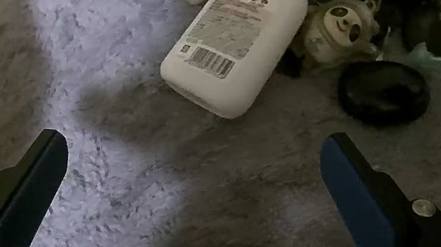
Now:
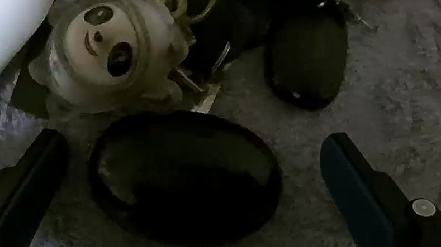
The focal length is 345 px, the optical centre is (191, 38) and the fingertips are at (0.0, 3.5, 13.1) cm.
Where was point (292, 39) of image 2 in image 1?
[415, 23]
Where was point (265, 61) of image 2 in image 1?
[402, 36]
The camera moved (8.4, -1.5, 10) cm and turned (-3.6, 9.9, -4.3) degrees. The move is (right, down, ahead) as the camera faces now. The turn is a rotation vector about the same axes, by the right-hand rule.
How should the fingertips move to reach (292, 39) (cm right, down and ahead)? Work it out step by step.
In image 1: (415, 23)
Lens distortion: too large to triangulate
Depth: about 13.8 cm
Right of the camera: about 4.2 cm
Down from the camera: about 0.1 cm
From the fingertips = (right, down, depth) - fingertips = (4.2, 0.1, 13.8) - (0.0, 3.5, 13.1) = (4.2, -3.4, 0.7) cm
Between the fingers? no
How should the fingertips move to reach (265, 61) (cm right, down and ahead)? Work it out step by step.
In image 1: (402, 36)
Lens distortion: too large to triangulate
Depth: about 13.6 cm
Right of the camera = (x - centre x) * depth / focal length = (265 - 191) * 13.6 / 345 = 2.9 cm
Down from the camera = (y - centre y) * depth / focal length = (61 - 38) * 13.6 / 345 = 0.9 cm
From the fingertips = (right, down, depth) - fingertips = (2.9, 0.9, 13.6) - (0.0, 3.5, 13.1) = (2.9, -2.6, 0.5) cm
Between the fingers? no
